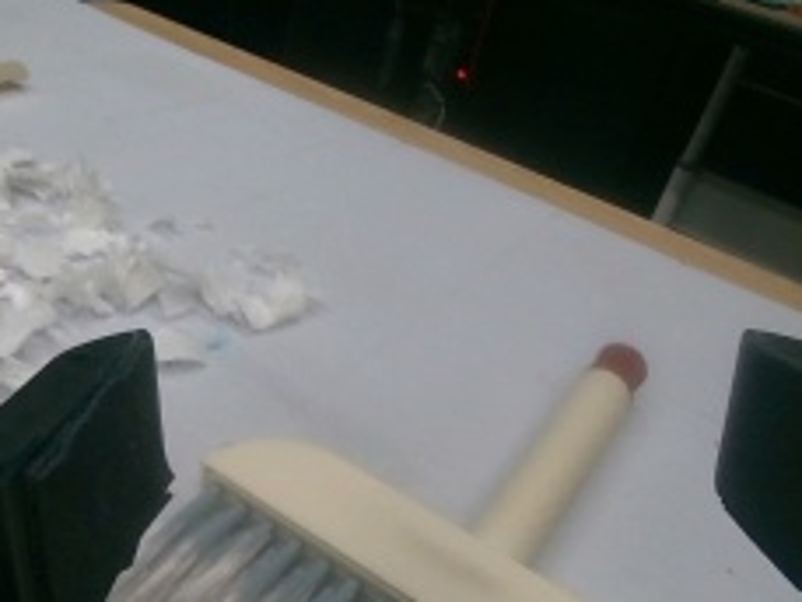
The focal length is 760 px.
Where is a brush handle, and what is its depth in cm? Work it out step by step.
Position in the image: (527, 502)
Edge pixels: (542, 435), (589, 465)
Apparent size = √((589 - 542)² + (465 - 435)²) = 56 px
Actual size ≈ 2.0 cm
Distance from the camera = focal length · actual size / apparent size = 760 · 2.0 / 56 = 27.1 cm
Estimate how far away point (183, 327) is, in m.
0.302
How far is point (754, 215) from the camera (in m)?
1.598
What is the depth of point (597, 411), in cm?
30.1
